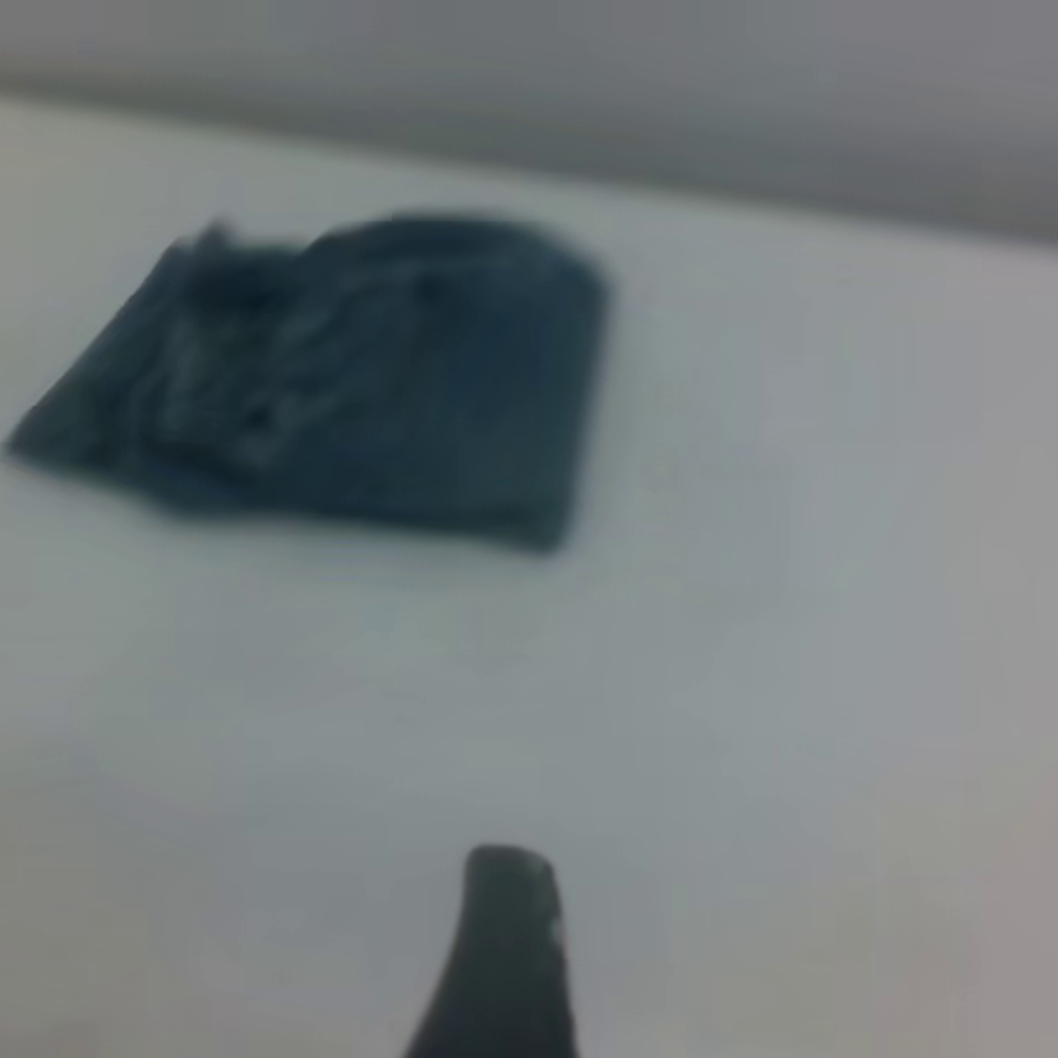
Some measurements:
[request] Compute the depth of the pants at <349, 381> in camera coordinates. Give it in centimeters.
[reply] 68.2 centimeters
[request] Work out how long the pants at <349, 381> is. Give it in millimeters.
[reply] 264 millimeters
